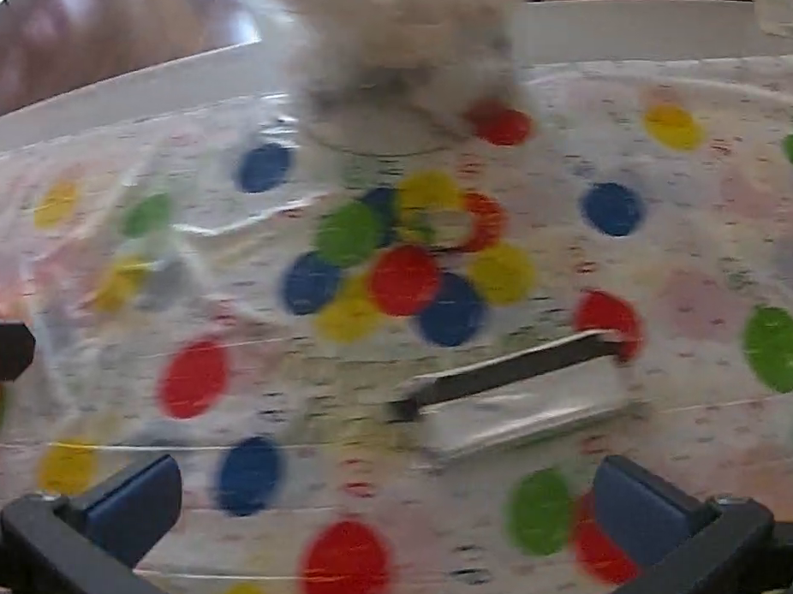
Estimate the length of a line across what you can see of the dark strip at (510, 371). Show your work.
True span ≈ 12.2 cm
Edges: (390, 409), (615, 338)
Apparent span = √((615 − 390)² + (409 − 338)²) = 236 px
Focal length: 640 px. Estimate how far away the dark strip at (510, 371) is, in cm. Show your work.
Depth = focal length × true span ÷ apparent span = 640 × 12.2 ÷ 236 = 33.1 cm
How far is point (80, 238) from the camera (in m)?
0.451
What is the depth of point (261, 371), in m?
0.356
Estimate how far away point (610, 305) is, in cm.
34.5
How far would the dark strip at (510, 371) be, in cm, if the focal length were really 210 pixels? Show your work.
Depth = focal length × true span ÷ apparent span = 210 × 12.2 ÷ 236 = 10.9 cm
